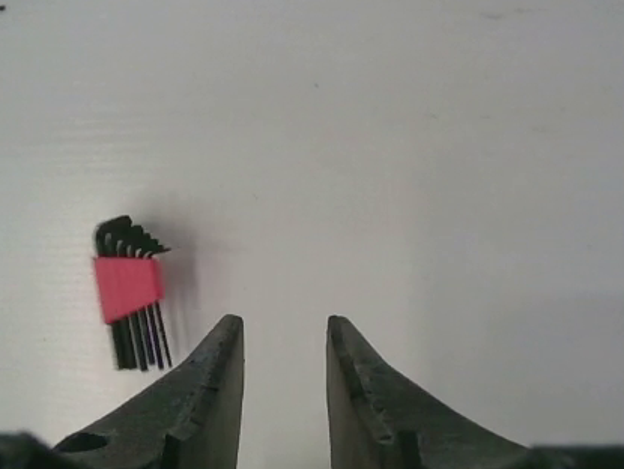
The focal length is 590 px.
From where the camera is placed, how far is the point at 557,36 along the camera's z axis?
238mm

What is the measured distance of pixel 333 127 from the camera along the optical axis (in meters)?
0.241

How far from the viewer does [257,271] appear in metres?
0.239

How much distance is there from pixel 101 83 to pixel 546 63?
0.599 feet

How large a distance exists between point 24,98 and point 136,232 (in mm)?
78

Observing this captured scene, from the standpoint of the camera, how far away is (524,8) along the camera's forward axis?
24.0cm

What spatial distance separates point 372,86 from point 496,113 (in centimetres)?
5.0

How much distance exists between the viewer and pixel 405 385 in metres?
0.098

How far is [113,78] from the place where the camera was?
0.819 ft

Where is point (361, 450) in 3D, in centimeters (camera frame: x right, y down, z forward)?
(0.7, 3.0, 8.2)

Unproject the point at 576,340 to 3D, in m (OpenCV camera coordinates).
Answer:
(0.102, 0.041, 0.227)

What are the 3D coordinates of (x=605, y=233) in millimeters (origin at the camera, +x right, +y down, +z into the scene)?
(113, 0, 230)

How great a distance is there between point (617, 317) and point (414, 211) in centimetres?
8.7

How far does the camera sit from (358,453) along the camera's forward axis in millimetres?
85

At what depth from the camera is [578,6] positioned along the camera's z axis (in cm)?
23.8

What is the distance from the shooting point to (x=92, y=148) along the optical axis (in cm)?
24.8

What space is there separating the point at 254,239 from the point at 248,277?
16mm

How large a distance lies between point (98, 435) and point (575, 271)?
0.663 feet
